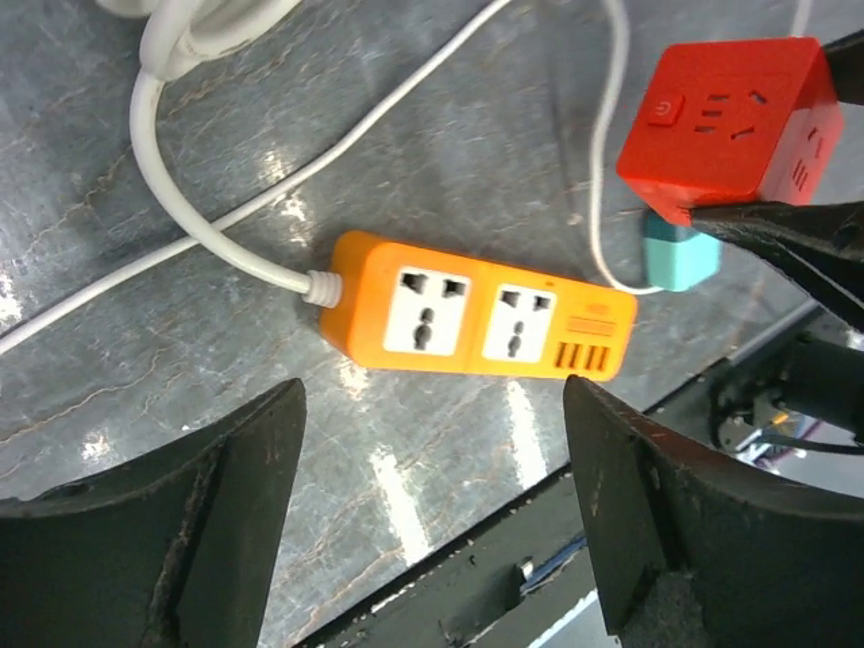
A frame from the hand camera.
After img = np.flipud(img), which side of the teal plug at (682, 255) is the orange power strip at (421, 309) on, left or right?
left
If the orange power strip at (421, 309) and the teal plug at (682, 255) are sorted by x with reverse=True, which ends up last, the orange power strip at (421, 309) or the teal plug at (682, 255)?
the orange power strip
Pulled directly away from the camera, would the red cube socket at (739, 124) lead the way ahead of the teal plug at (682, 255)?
no
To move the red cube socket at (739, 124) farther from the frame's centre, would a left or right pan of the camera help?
left
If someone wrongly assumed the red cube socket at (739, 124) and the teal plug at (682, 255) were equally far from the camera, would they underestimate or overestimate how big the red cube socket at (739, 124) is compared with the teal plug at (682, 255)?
overestimate
